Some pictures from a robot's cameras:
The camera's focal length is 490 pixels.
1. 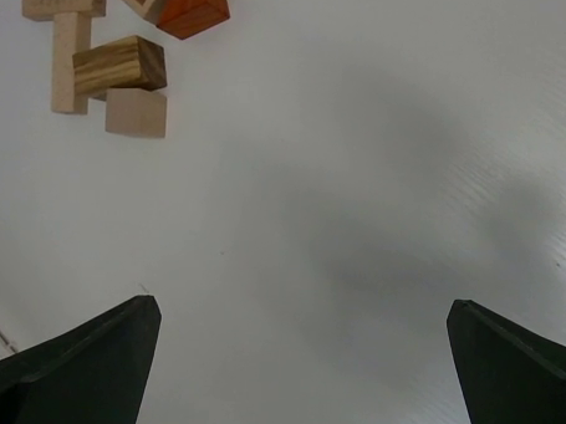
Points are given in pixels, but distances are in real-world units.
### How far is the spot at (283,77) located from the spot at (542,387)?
27.2 centimetres

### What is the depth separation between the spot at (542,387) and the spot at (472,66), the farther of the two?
18.9 centimetres

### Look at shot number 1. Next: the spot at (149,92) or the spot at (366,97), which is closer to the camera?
the spot at (366,97)

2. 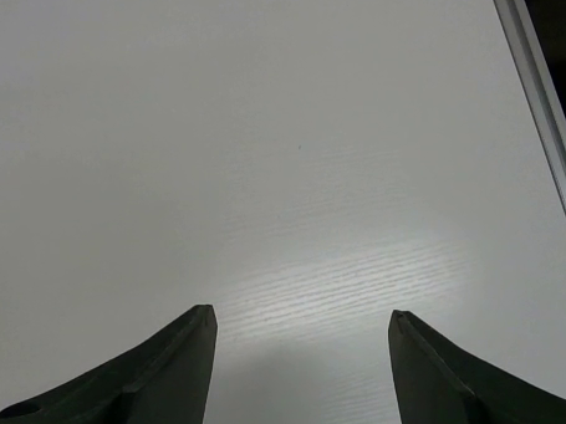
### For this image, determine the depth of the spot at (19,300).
37.7 centimetres

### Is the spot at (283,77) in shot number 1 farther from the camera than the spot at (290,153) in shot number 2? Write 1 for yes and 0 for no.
0

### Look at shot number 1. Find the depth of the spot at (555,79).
25.8 centimetres

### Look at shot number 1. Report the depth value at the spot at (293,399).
32.4 centimetres

